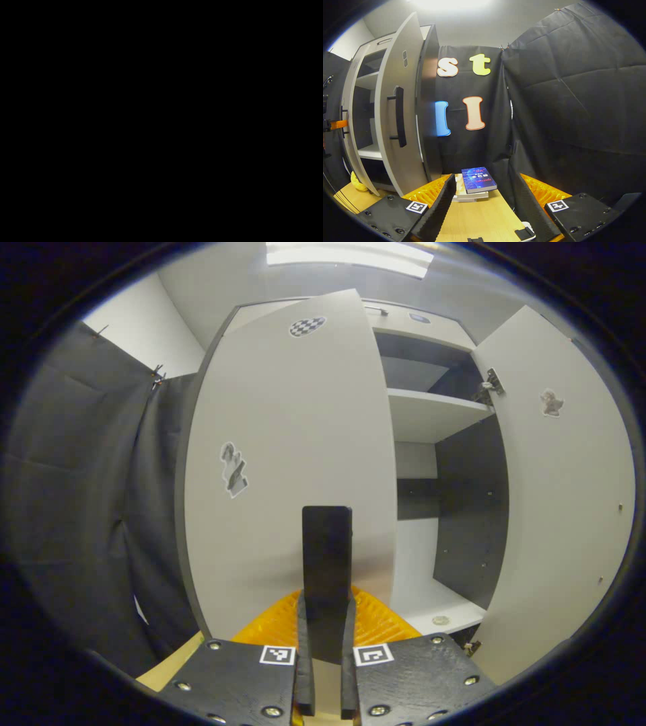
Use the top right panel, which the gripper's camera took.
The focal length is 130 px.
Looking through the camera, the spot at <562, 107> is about 51 centimetres away.
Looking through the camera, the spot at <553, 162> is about 58 centimetres away.
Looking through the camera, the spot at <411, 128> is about 32 centimetres away.
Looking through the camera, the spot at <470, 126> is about 91 centimetres away.
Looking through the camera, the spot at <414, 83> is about 34 centimetres away.
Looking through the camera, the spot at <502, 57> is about 100 centimetres away.
